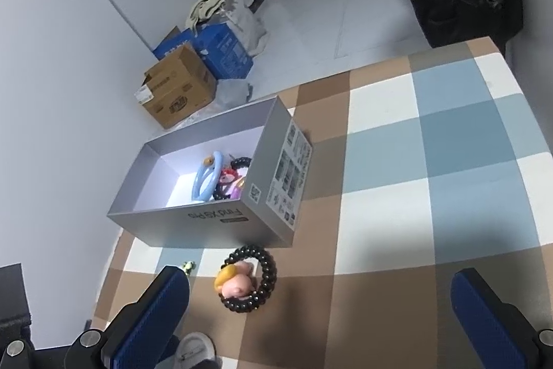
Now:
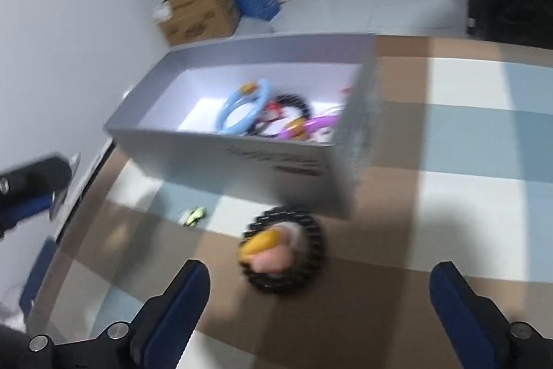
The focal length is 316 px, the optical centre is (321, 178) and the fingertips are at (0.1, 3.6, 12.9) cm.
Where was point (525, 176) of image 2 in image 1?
[432, 173]
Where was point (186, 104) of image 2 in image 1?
[169, 182]
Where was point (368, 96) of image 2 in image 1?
[285, 147]
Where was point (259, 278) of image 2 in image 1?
[230, 302]
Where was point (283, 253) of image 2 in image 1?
[243, 280]
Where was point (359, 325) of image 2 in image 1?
[304, 324]
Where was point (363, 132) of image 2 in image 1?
[284, 177]
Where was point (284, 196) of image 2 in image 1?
[243, 239]
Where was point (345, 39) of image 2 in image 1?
[259, 107]
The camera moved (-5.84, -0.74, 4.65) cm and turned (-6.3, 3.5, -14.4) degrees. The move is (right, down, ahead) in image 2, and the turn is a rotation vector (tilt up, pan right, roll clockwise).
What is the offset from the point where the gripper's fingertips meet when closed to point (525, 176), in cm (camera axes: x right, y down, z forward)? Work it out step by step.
In image 1: (432, 173)
Lens distortion: too large to triangulate
Estimated depth: about 16.1 cm
Right of the camera: about 12.2 cm
Down from the camera: about -0.1 cm
From the fingertips = (right, down, depth) - fingertips = (12.2, -0.1, 16.1) - (0.1, 3.6, 12.9) = (12.1, -3.7, 3.2) cm
Is that point where the fingertips would close? no
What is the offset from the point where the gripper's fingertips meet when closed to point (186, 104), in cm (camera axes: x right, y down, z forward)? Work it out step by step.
In image 1: (169, 182)
Lens distortion: too large to triangulate
Estimated depth: about 26.7 cm
Right of the camera: about -12.4 cm
Down from the camera: about -6.8 cm
From the fingertips = (right, down, depth) - fingertips = (-12.4, -6.8, 26.7) - (0.1, 3.6, 12.9) = (-12.5, -10.4, 13.8) cm
Is that point where the fingertips would close? no
